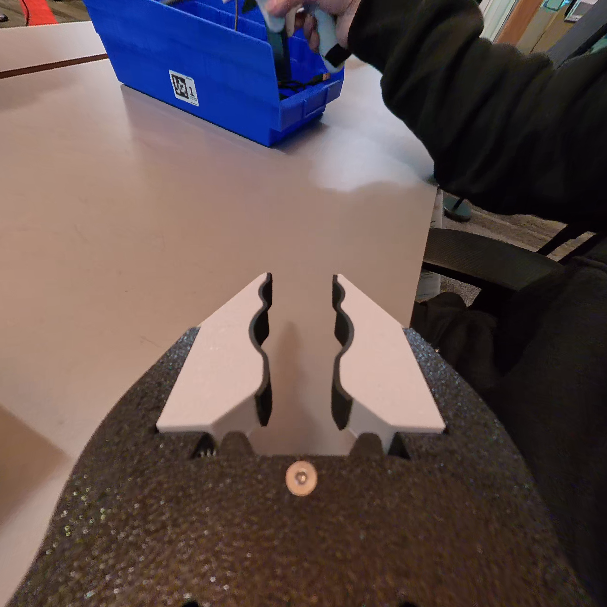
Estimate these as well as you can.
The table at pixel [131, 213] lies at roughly 23.6 centimetres from the camera.
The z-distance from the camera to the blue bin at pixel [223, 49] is 27.8 centimetres.
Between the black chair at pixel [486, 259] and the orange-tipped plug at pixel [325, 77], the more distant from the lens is the orange-tipped plug.
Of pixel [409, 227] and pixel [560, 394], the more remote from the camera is pixel [409, 227].
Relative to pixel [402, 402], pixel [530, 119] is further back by 19.0 centimetres.
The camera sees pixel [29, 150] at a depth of 26.3 centimetres.
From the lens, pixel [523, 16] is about 243.6 centimetres away.
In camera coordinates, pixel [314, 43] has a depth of 34.4 centimetres.
